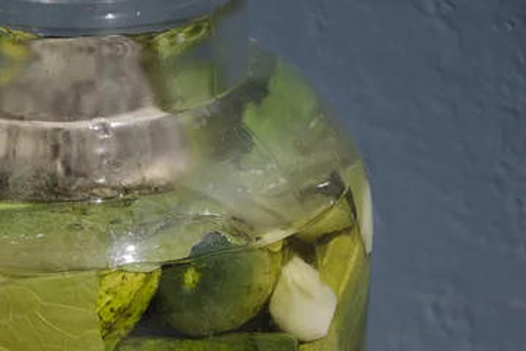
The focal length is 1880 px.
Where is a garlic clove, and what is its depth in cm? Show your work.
Pixel: (303, 302)
Edge pixels: (291, 259), (313, 340)
Size in pixels = sqrt((313 - 291)^2 + (340 - 259)^2) = 84 px
True size: about 2.4 cm
Depth = focal length * true size / size in pixels = 1880 * 2.4 / 84 = 53.7 cm
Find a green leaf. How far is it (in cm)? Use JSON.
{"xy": [13, 318], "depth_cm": 52.3}
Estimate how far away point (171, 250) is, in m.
0.527
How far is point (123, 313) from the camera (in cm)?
52.4
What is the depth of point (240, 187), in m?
0.547
